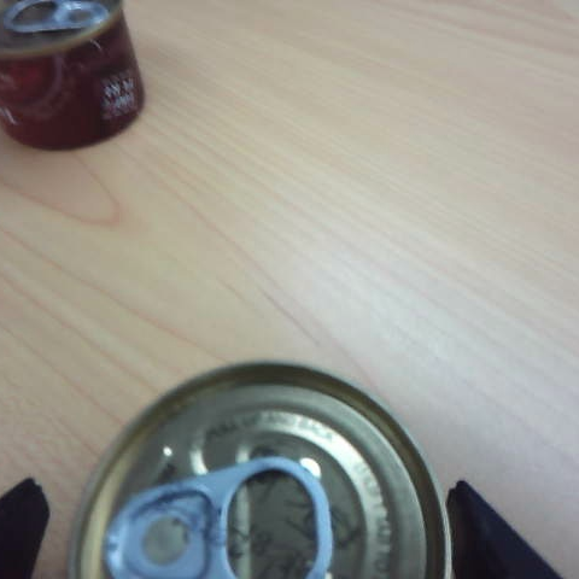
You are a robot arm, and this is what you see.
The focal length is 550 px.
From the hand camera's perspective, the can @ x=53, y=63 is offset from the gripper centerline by 0.052 meters up.
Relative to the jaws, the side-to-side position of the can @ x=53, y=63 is 0.069 meters left.
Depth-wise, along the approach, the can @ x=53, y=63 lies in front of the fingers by 0.117 meters.
